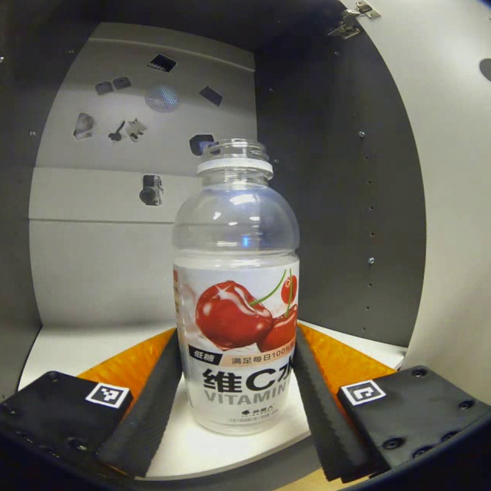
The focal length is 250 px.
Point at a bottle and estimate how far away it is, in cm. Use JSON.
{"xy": [237, 236], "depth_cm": 10.4}
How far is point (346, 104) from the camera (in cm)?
25.8
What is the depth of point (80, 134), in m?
0.284
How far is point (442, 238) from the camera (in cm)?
15.5
